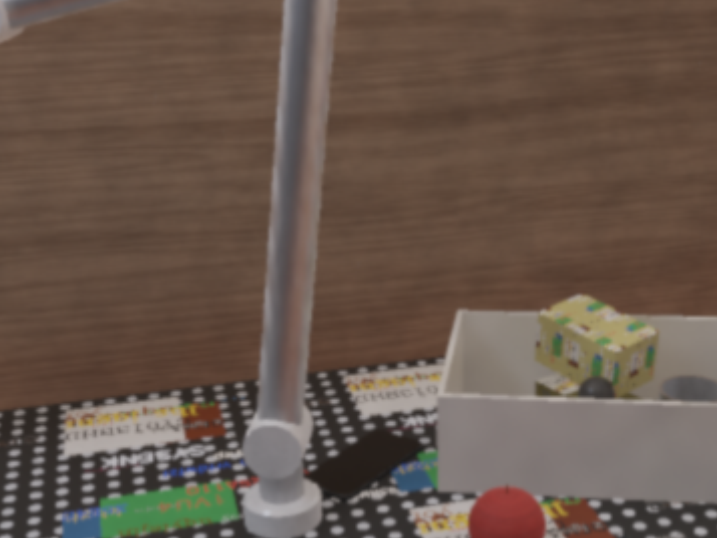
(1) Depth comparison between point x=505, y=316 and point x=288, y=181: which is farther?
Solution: point x=505, y=316
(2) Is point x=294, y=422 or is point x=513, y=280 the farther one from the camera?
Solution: point x=513, y=280
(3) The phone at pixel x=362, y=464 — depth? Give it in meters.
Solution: 1.40 m
